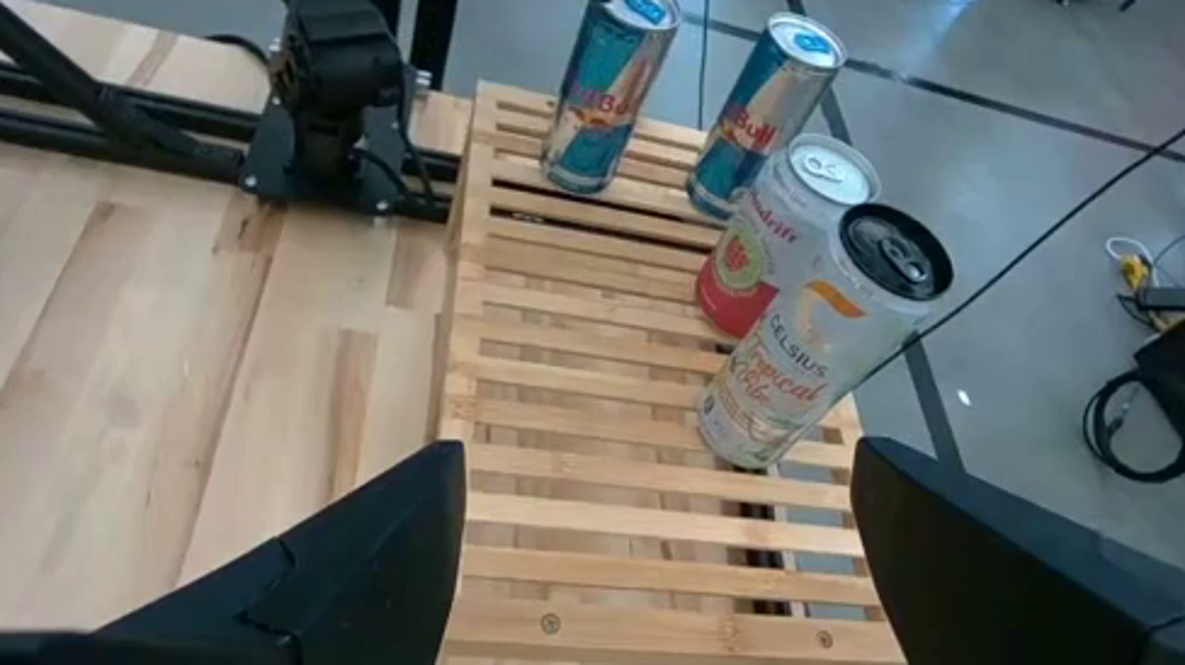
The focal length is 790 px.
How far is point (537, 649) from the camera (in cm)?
35.3
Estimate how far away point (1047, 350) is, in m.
2.247
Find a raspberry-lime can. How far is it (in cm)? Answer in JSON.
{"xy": [819, 180], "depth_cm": 41.4}
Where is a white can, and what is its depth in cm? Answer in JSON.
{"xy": [834, 326], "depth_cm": 34.2}
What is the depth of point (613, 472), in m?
0.412
